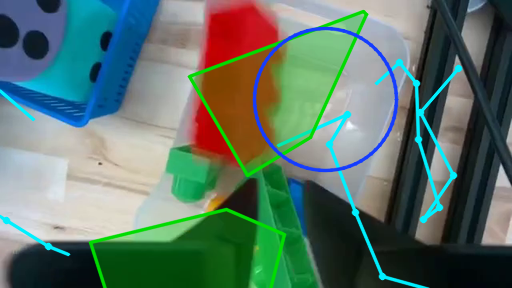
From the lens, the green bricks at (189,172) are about 19.1 centimeters away.
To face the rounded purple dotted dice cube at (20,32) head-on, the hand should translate 14.3 centimeters left and 6.4 centimeters up.
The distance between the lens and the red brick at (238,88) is 16.1 centimeters.
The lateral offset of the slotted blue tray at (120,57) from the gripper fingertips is 12.9 centimeters left.
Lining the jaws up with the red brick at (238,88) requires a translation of 2.2 centimeters left and 3.2 centimeters up.
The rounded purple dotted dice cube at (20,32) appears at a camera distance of 14.5 centimeters.
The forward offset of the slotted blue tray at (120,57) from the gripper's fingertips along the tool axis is 14.0 centimeters.
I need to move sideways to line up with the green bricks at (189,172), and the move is 6.0 centimeters left.
